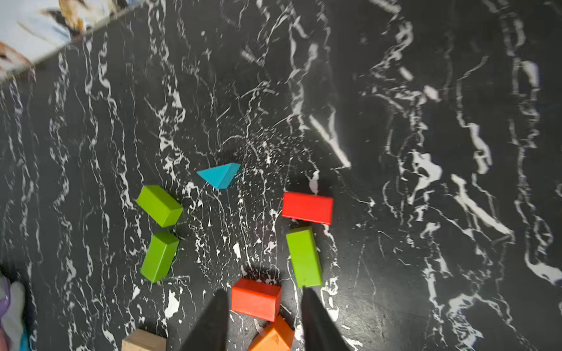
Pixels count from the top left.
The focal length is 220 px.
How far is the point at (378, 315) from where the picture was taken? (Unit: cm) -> approximately 26.7 cm
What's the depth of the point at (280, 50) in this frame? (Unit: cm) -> approximately 30.5 cm
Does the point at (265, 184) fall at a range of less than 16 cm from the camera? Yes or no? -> no
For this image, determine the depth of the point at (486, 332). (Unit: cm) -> approximately 24.3 cm
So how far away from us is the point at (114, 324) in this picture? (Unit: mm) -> approximately 364 mm
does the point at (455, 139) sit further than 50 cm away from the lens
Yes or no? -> no
